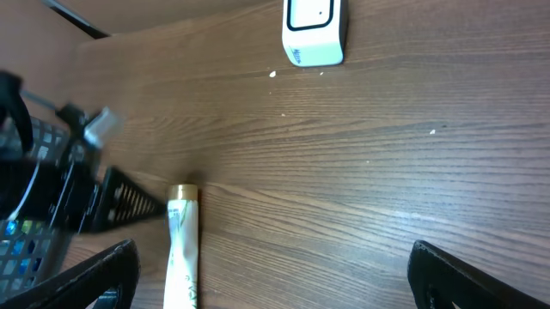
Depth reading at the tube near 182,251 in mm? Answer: It's roughly 426 mm from the lens.
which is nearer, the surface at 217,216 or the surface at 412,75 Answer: It's the surface at 412,75.
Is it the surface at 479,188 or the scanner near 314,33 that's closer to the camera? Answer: The surface at 479,188, it seems.
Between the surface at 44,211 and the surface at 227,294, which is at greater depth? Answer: I think the surface at 227,294.
